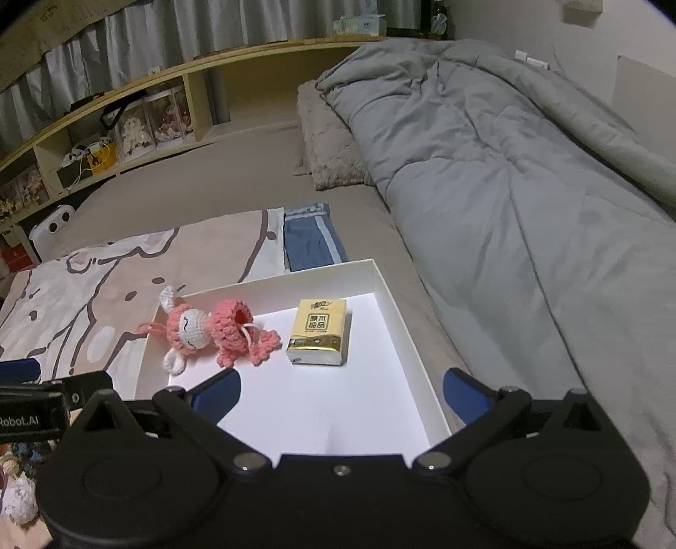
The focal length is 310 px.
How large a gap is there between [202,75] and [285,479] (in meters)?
1.250

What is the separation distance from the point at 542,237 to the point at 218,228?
472 millimetres

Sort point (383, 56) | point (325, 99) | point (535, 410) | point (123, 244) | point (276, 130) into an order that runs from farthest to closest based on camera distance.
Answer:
point (276, 130), point (325, 99), point (383, 56), point (123, 244), point (535, 410)

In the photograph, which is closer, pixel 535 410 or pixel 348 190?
pixel 535 410

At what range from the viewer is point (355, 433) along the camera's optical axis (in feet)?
0.837

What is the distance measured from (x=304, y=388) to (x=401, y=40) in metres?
0.794

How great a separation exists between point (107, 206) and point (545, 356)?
3.215ft

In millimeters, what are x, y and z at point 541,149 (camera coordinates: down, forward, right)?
(-212, 363, 291)

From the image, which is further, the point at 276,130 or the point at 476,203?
the point at 276,130

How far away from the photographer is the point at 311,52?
91.9cm

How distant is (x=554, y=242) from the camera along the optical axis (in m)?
0.263

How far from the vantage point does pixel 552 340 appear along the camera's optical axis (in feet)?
0.791

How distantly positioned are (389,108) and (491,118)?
0.191m

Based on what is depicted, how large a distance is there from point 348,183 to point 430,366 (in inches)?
17.82

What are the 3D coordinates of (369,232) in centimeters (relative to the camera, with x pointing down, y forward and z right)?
(-9.9, 51.3, 4.0)

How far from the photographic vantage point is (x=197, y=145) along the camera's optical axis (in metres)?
0.860

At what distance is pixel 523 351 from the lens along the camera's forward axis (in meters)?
0.262

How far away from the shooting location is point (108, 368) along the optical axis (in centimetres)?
30.7

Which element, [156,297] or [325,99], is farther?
[325,99]

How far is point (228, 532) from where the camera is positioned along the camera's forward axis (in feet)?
0.118

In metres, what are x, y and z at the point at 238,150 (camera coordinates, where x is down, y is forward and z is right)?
(-0.406, 0.795, -0.307)

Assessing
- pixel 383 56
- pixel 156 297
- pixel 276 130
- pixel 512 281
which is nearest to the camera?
pixel 512 281

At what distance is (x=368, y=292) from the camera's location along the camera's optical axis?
1.230 feet
